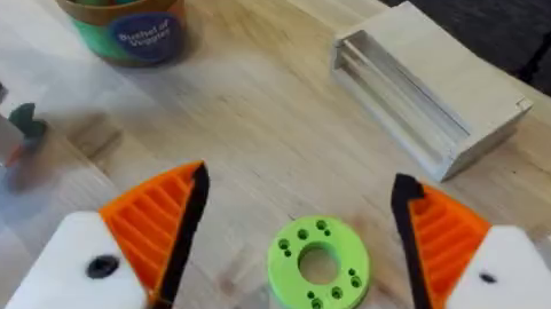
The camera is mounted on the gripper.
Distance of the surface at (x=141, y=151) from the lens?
Roughly 438 mm.
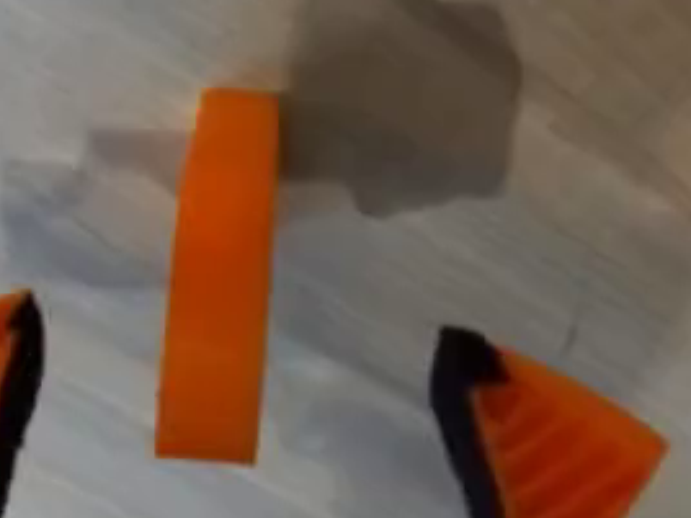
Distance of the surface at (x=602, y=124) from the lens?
Roughly 237 mm.
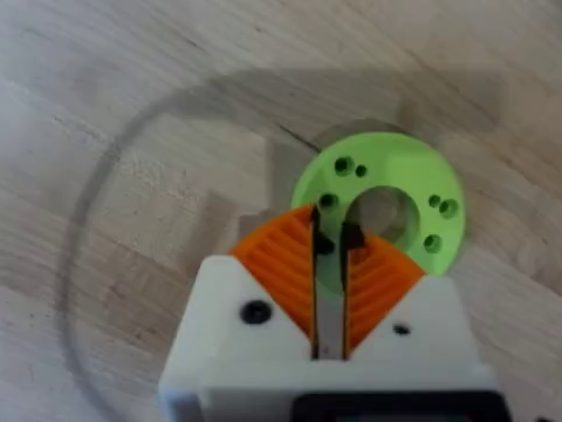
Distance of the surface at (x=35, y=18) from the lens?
Roughly 202 mm.
